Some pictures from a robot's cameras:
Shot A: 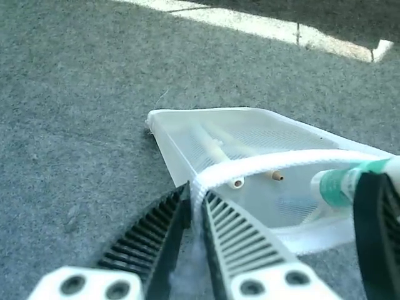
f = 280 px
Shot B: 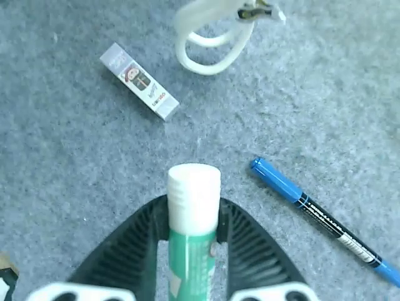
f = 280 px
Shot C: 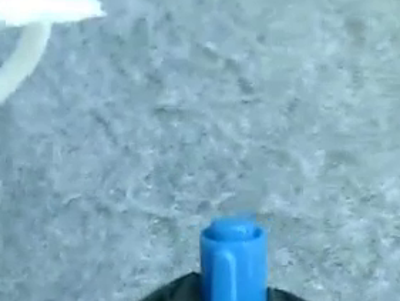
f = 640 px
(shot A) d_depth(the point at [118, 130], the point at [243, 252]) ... 23.5 cm
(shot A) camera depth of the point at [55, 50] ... 35.1 cm
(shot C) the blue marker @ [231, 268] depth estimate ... 11.2 cm
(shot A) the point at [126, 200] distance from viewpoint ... 30.3 cm
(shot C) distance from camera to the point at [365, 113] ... 19.1 cm
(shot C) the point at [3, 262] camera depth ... 18.9 cm
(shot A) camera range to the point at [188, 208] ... 12.5 cm
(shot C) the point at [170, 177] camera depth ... 19.0 cm
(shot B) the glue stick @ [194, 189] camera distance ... 10.8 cm
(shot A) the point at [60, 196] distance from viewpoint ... 30.1 cm
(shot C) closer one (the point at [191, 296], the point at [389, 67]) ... the point at [191, 296]
